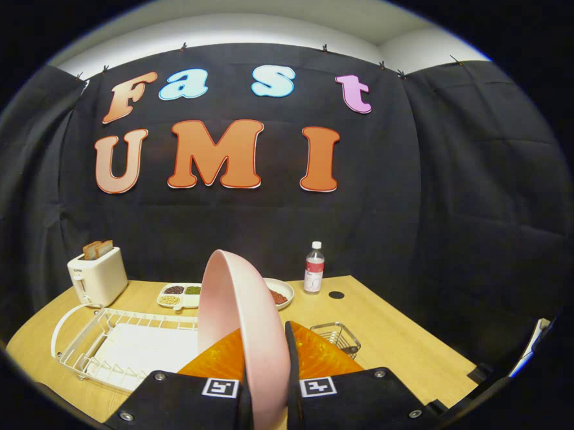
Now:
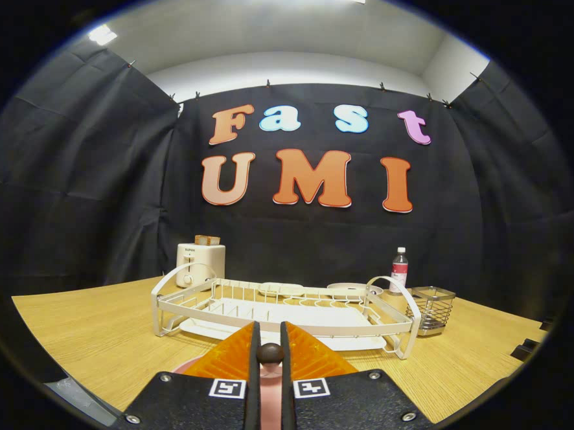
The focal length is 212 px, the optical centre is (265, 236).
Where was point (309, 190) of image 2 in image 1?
[209, 169]
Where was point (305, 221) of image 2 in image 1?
[207, 206]
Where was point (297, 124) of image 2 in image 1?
[203, 89]
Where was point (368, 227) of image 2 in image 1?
[282, 210]
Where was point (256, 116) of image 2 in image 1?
[158, 84]
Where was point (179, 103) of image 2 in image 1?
[86, 81]
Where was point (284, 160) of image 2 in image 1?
[180, 134]
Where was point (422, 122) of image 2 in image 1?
[364, 88]
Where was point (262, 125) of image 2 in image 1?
[162, 94]
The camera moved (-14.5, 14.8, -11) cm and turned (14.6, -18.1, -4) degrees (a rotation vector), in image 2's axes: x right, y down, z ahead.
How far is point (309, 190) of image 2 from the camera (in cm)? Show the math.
Match in image 1: (209, 169)
Lens distortion: too large to triangulate
Depth by eye ≈ 91.8 cm
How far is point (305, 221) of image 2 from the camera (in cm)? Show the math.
Match in image 1: (207, 206)
Lens distortion: small
With the camera's turn undone = (207, 206) rotated by (-14.6, 18.1, 4) degrees = (276, 259)
Parallax in y = 259 − 221 = 38 px
Pixels from centre = 259 − 236 = 23 px
Depth = (focal length × move down − pixels from centre × move ahead) ÷ parallax = (212 × 14.8 − 23 × (-11)) ÷ 38 = (3137.6 − (-253)) ÷ 38 = 3390.6 ÷ 38 = 89.2 cm
